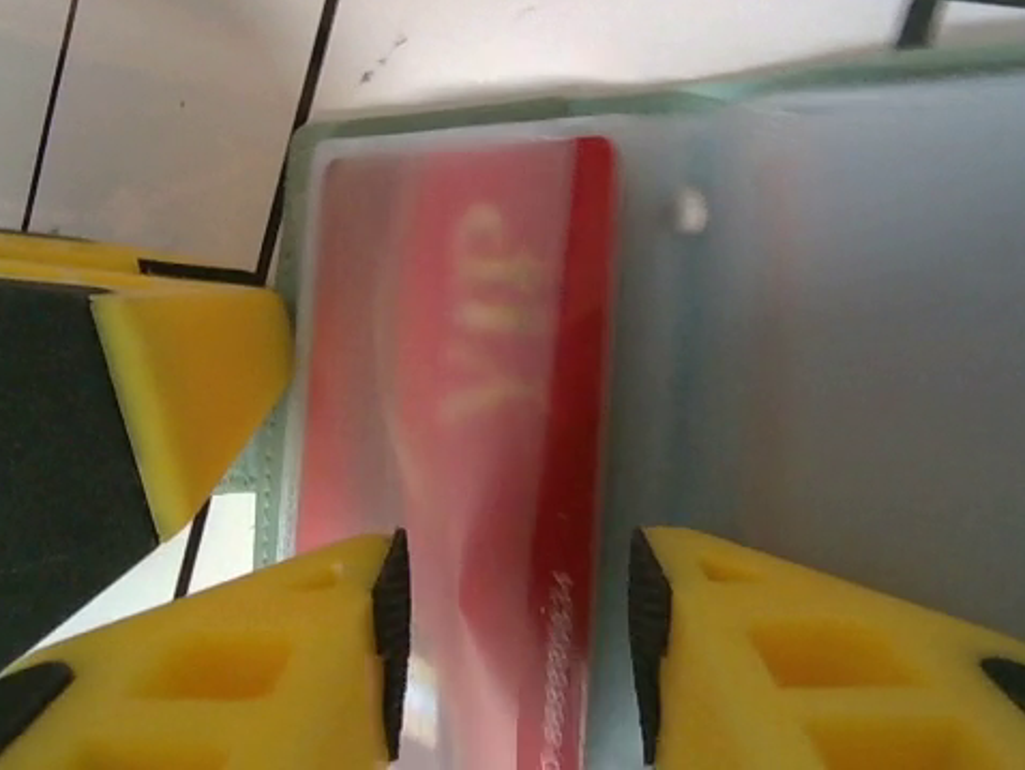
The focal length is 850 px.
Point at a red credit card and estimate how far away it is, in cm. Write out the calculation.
Pixel: (479, 363)
Opposite edges: (437, 692), (472, 148)
Size in pixels = sqrt((472 - 437)**2 + (692 - 148)**2) = 545 px
Physical size ~ 7.2 cm
Depth = focal length * physical size / size in pixels = 850 * 7.2 / 545 = 11.2 cm
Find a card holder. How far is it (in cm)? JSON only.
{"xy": [888, 385], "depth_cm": 9.3}
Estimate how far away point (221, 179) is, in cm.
17.0
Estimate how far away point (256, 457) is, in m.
0.154
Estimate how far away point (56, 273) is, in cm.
12.2
